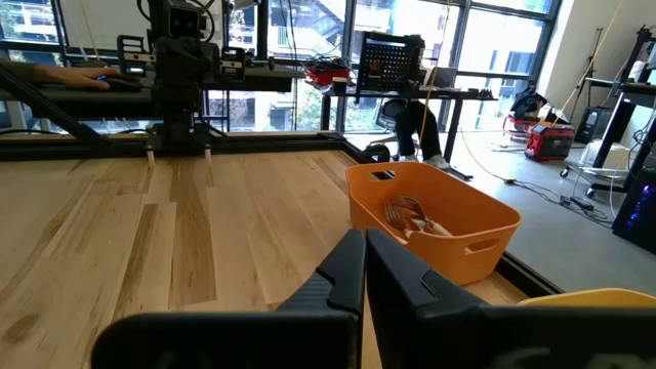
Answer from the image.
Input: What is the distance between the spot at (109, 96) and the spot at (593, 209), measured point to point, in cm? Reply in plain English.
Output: Going straight from the spot at (109, 96) to the spot at (593, 209) covers 326.8 cm.
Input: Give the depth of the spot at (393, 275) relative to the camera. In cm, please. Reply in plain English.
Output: The camera sees the spot at (393, 275) at a depth of 7.2 cm.
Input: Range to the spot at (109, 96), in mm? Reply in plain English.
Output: In camera coordinates, the spot at (109, 96) has a depth of 891 mm.
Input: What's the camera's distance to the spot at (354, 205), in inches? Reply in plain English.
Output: The spot at (354, 205) has a depth from the camera of 17.6 in.
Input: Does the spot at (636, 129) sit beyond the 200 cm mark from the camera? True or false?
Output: true
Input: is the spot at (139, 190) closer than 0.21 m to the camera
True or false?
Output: false
